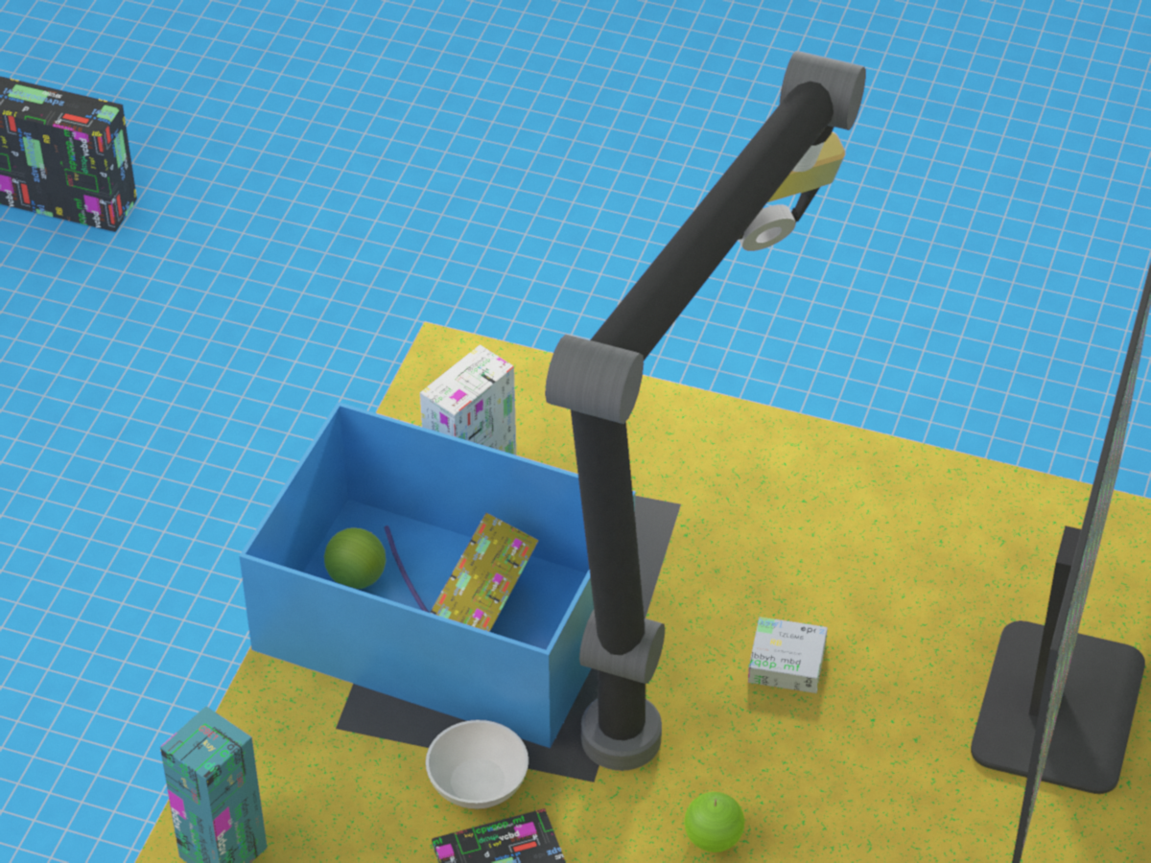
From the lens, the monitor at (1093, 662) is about 3.47 m away.
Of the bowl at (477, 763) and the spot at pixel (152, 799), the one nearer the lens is the bowl at (477, 763).
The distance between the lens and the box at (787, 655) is 3.45 m.
